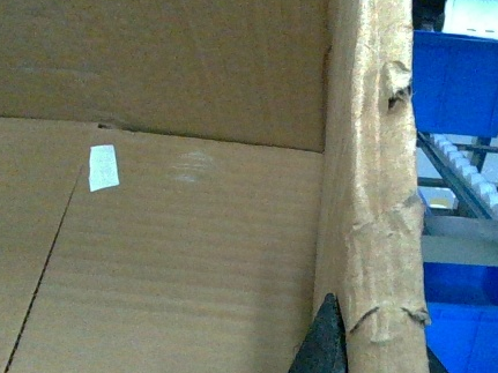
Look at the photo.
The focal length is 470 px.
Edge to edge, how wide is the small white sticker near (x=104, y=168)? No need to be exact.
2 centimeters
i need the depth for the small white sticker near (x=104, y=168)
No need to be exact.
29 centimeters.
